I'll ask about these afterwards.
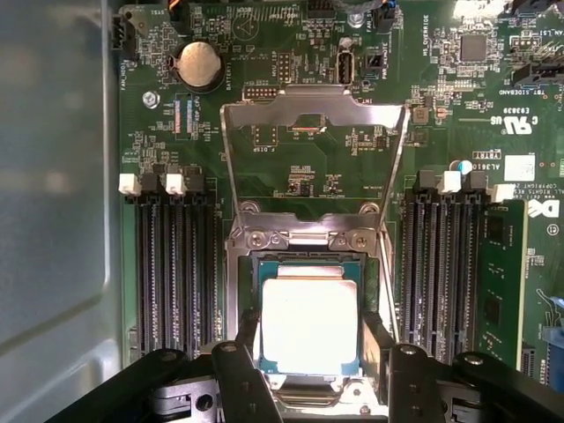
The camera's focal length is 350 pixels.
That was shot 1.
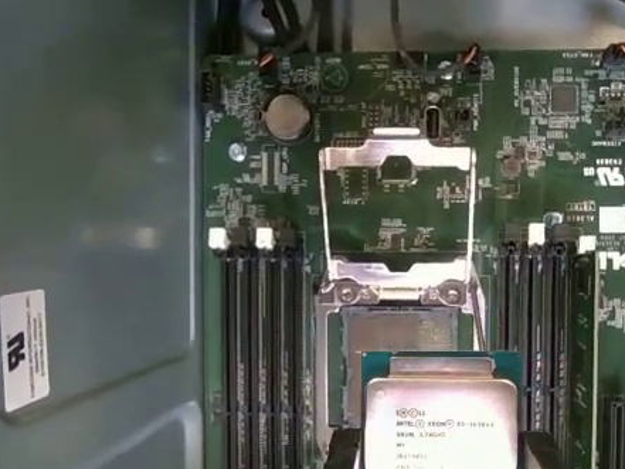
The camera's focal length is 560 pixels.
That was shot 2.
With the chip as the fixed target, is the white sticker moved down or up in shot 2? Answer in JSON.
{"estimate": "up"}
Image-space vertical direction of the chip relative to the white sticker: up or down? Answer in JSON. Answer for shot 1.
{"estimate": "up"}
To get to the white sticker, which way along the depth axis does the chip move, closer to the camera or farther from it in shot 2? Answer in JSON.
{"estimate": "closer"}
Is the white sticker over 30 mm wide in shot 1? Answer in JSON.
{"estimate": false}
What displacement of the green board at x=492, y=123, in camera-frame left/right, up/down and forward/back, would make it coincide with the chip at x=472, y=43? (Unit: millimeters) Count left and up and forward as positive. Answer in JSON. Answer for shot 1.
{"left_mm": 9, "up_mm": 35, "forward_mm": -2}
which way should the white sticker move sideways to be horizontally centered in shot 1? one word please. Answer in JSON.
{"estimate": "left"}
